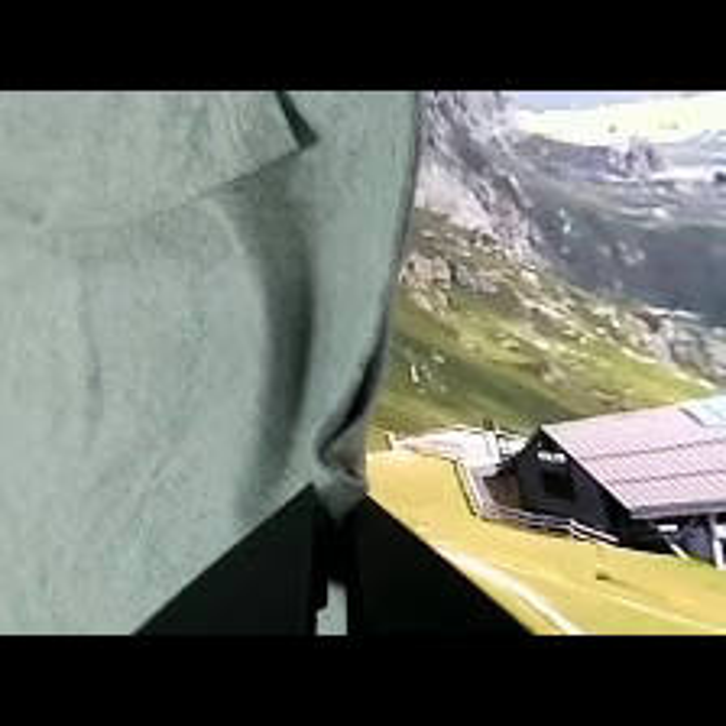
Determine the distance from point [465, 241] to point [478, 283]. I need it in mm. 18
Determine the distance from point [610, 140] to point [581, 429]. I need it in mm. 104
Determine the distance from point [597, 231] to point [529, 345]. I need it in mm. 49
